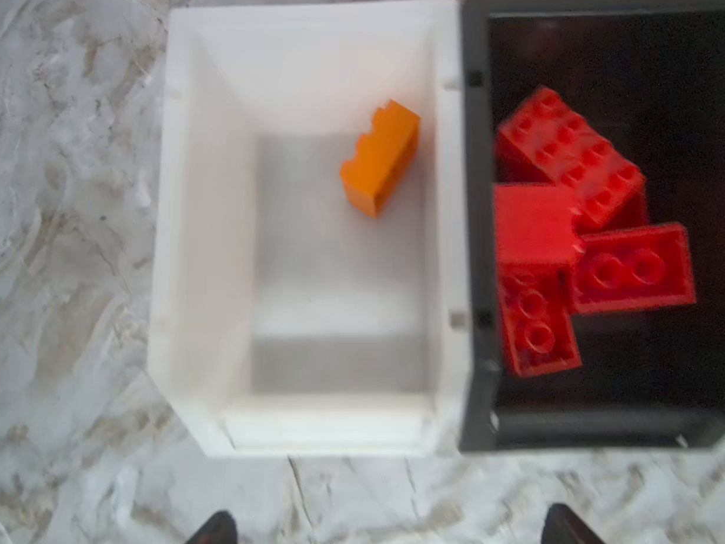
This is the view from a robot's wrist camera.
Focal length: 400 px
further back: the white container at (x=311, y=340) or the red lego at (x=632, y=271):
white container
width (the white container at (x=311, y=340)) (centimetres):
12
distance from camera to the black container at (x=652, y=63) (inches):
7
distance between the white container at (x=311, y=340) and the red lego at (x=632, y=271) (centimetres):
16
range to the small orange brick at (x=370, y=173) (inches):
8
